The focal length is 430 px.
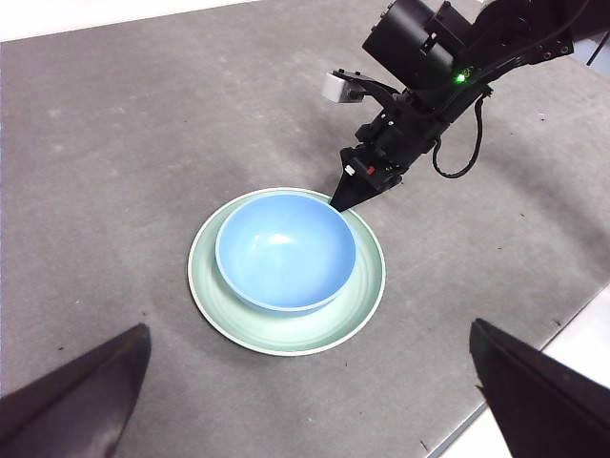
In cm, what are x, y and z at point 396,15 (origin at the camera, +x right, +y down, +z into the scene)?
(7.2, -18.2, 37.0)

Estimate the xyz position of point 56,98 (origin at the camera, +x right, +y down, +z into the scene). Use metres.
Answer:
(-0.345, -0.176, 0.587)

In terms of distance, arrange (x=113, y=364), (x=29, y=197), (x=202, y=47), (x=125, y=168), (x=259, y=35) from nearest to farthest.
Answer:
1. (x=113, y=364)
2. (x=29, y=197)
3. (x=125, y=168)
4. (x=202, y=47)
5. (x=259, y=35)

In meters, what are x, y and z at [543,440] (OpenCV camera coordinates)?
(0.048, 0.043, 0.089)

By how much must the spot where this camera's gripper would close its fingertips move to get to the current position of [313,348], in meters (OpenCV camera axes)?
(0.000, 0.081, 0.276)

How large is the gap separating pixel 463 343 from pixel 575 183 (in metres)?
0.362

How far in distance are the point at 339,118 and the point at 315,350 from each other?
386 millimetres

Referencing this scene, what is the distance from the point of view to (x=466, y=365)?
1.415 feet

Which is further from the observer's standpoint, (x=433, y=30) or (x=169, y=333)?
(x=169, y=333)

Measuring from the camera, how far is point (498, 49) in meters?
0.349

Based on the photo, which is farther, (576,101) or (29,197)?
(576,101)

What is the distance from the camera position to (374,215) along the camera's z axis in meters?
0.541

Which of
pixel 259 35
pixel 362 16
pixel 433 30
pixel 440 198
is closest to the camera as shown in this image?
pixel 433 30

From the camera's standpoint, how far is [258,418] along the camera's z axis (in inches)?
14.55

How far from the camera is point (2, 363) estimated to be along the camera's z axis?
365 millimetres

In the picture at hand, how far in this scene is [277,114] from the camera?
2.106ft

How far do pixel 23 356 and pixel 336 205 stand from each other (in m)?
0.334

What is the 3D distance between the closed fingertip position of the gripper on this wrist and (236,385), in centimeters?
29.1

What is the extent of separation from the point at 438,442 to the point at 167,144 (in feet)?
1.510

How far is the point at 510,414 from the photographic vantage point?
0.331ft

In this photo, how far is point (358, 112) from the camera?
2.222 feet

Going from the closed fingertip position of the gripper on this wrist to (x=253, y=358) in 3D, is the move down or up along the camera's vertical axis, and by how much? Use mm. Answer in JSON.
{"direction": "down", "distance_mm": 90}

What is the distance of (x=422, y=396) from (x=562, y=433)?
34.6 cm

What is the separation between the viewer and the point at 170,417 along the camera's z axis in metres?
0.359

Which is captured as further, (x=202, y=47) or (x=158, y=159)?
(x=202, y=47)

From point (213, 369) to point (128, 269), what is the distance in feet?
0.459

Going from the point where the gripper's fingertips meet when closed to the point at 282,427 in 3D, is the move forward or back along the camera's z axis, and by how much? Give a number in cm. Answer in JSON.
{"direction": "forward", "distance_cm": 24.4}
